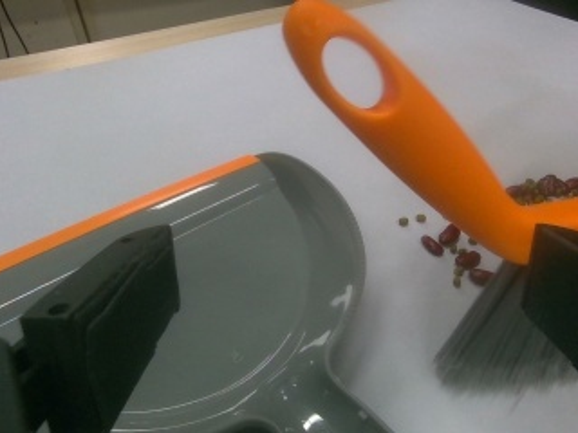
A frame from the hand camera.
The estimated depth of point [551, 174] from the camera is 26.9cm.
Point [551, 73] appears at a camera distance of 39.3cm.
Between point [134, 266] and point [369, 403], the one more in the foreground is point [134, 266].
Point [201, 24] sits 49.5cm from the camera.
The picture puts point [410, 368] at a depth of 16.6cm.
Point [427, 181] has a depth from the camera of 12.2cm.
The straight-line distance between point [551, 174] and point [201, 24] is 42.9cm.
